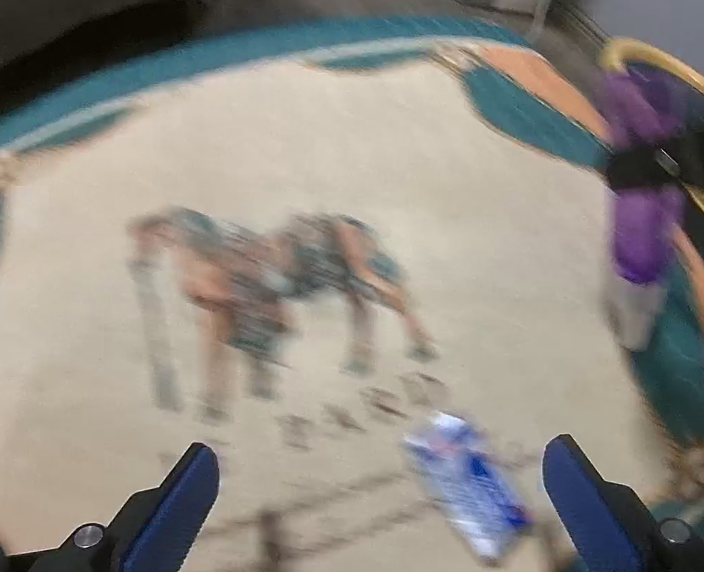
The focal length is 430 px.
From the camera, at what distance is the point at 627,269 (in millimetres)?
152

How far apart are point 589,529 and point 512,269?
0.136 metres

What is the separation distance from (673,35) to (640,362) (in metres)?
0.843

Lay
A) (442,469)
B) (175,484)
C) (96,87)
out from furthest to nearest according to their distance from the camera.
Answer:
1. (96,87)
2. (442,469)
3. (175,484)

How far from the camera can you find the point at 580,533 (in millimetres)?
78

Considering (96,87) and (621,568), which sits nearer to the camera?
(621,568)

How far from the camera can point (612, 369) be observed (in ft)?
0.545

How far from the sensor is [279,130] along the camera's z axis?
8.91 inches

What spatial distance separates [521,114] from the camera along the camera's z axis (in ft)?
0.807

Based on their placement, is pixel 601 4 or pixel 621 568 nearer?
pixel 621 568

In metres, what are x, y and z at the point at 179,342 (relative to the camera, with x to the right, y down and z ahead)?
(-0.073, 0.022, 0.168)

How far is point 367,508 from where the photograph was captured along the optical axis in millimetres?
139

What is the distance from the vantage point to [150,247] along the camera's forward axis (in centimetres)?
18.8

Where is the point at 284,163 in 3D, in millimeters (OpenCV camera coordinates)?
(-36, -65, 216)

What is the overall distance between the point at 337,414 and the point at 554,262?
12.7 cm

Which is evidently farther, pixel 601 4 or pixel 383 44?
pixel 601 4

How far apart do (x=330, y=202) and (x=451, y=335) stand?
86 mm

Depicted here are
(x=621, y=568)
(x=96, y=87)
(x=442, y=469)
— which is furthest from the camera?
(x=96, y=87)

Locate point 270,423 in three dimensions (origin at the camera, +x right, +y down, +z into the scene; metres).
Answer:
(-0.032, 0.052, 0.154)

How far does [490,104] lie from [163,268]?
0.215 meters

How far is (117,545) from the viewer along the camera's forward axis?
0.064m

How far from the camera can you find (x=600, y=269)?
19.2 cm

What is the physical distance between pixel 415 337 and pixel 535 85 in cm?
21.8
